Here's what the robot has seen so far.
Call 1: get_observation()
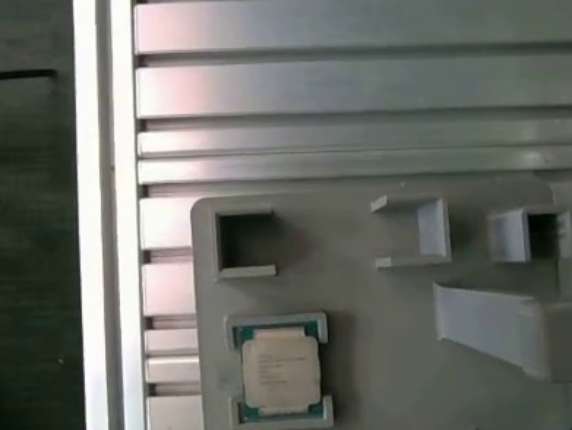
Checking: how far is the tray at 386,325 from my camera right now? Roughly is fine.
Depth: 343 mm.
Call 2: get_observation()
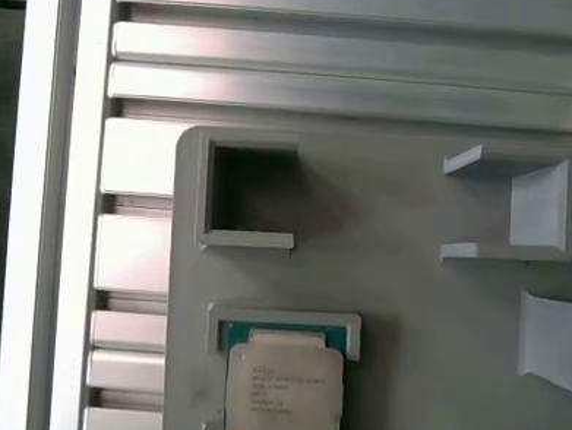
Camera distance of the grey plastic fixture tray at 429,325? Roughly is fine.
Its depth is about 233 mm.
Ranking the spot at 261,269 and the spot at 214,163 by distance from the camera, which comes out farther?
Farther: the spot at 261,269
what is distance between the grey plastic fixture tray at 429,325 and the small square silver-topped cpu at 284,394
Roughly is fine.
roughly 65 mm
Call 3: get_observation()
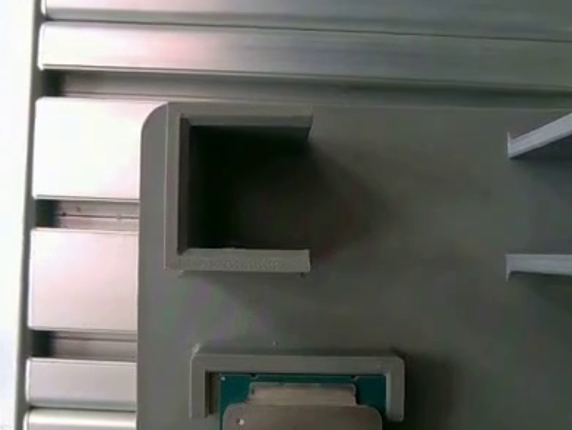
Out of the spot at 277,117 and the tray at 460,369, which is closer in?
The spot at 277,117 is closer.
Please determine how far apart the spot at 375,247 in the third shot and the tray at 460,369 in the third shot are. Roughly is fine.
Around 43 mm, point to point.
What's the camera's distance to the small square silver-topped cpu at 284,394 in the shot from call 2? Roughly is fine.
Somewhere near 214 mm.
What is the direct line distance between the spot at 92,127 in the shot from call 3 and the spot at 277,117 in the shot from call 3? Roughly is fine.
I get 70 mm.
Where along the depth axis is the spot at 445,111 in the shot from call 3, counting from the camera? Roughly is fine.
Its depth is about 172 mm.
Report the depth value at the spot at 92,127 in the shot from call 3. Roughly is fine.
Its depth is about 174 mm.
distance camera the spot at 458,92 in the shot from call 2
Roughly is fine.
It's about 244 mm away.
